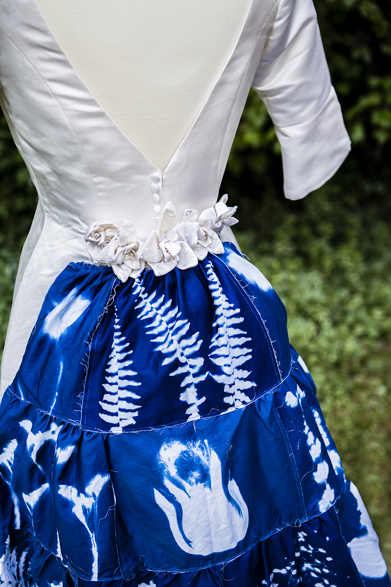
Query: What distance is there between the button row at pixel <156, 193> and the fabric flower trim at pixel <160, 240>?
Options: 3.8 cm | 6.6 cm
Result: 6.6 cm
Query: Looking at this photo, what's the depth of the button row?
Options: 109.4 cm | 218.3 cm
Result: 109.4 cm
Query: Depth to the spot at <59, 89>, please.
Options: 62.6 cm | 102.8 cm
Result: 102.8 cm
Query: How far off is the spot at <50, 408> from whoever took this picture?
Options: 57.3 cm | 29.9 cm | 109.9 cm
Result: 109.9 cm
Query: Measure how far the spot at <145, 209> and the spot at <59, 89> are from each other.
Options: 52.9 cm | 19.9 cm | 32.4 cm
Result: 19.9 cm
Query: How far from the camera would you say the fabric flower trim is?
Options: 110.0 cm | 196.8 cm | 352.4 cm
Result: 110.0 cm
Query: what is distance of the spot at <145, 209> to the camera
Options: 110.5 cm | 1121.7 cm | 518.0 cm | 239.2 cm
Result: 110.5 cm
